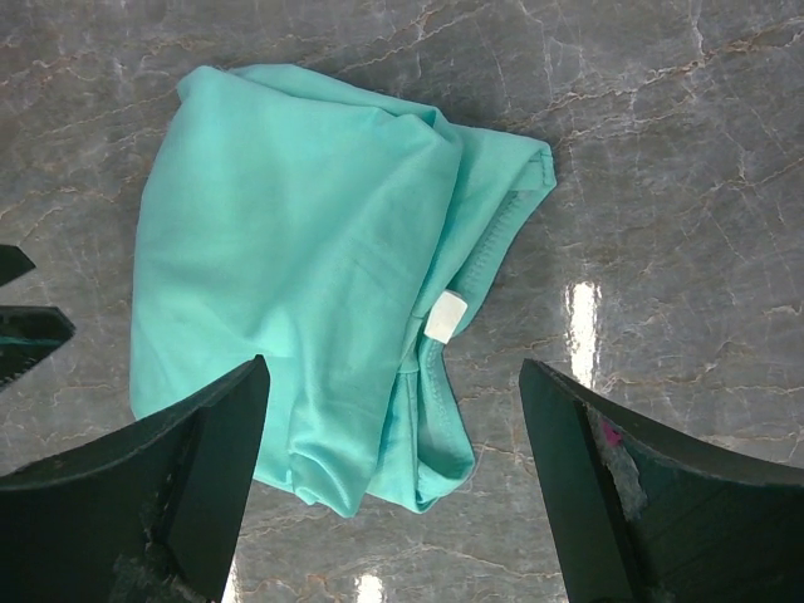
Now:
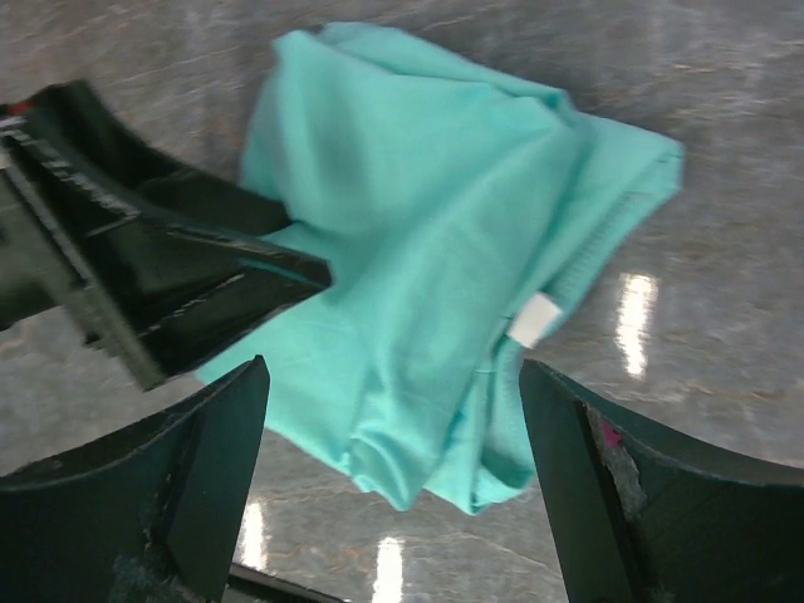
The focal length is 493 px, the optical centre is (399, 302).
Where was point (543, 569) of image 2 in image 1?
[503, 570]
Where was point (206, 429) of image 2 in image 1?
on the gripper
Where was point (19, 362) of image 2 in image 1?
out of view
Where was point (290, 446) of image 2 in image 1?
hidden
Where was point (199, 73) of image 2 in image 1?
[129, 121]
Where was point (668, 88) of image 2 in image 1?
[564, 113]
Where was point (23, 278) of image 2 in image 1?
out of view
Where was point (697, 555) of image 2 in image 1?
on the gripper
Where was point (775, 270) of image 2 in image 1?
[673, 267]
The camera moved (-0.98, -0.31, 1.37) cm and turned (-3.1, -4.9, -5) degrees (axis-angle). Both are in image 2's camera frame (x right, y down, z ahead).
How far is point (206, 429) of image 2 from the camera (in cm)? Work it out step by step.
In image 1: it moves with the camera, so can't triangulate
Depth ≈ 10.2 cm
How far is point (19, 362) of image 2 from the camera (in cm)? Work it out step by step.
In image 1: out of view, so can't triangulate
Depth ≈ 40.2 cm
